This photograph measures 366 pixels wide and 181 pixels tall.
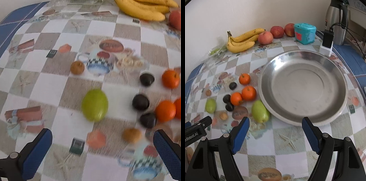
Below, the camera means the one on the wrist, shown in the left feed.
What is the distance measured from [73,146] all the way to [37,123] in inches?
2.99

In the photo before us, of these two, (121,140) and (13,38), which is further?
(13,38)

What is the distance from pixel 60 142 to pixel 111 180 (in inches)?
3.93

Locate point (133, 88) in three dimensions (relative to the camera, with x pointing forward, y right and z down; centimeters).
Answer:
(20.7, 7.6, -0.4)

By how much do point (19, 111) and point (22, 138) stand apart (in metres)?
0.053

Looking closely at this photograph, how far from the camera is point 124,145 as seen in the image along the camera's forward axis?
16.7 centimetres

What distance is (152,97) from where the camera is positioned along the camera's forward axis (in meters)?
0.196

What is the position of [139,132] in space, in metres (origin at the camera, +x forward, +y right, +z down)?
(0.156, 0.069, 0.060)

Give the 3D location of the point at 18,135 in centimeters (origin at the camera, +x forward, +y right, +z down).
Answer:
(18.7, -13.5, 8.2)

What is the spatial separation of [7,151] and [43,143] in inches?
6.63

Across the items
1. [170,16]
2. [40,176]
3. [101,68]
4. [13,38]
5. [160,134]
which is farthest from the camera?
[13,38]

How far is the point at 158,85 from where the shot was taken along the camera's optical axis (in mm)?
204

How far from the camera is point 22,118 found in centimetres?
20.1

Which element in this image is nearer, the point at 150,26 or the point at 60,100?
the point at 60,100

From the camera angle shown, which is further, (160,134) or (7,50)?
(7,50)

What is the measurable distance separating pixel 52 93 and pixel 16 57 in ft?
0.555

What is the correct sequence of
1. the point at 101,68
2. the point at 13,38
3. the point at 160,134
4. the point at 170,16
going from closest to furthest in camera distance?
1. the point at 160,134
2. the point at 101,68
3. the point at 170,16
4. the point at 13,38

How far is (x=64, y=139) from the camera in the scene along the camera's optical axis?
7.08 inches

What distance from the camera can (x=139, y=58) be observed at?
9.16 inches

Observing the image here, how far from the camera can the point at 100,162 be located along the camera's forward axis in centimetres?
15.9

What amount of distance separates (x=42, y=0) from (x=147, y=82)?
1.909ft

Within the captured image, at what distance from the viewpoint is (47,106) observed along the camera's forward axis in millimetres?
208

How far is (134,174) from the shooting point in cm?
14.4
